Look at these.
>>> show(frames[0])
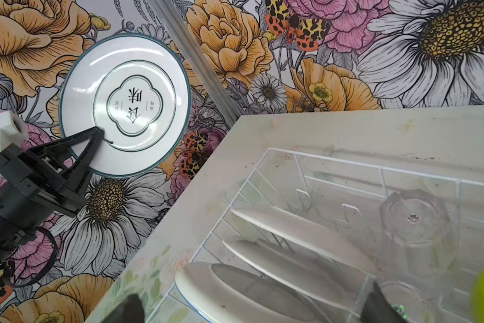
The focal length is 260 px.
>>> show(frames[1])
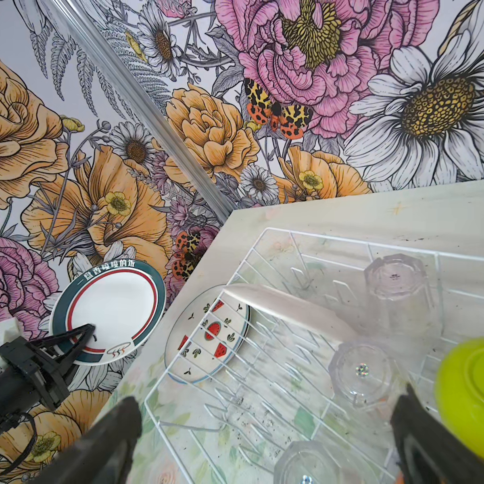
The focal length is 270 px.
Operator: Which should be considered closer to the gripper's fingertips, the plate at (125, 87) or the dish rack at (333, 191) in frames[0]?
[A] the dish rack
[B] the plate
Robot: [B] the plate
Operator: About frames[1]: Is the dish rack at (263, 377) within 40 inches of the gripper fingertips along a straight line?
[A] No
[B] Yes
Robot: [B] Yes
